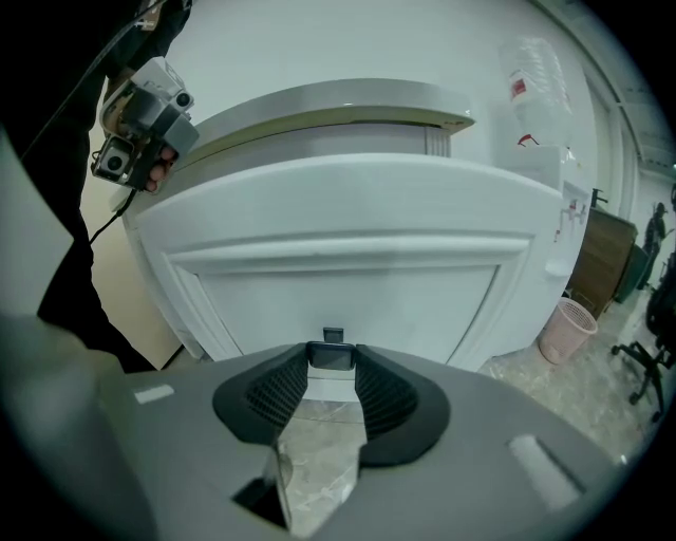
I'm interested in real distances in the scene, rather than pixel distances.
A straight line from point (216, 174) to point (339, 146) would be 9.6 in long.
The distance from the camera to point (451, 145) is 8.0 in.
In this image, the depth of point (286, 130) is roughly 8.3 in.
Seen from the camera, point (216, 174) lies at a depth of 9.7 in.
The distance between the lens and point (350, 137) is 8.6 in.
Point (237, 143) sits 8.6 in from the camera.
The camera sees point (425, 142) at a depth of 8.2 in.
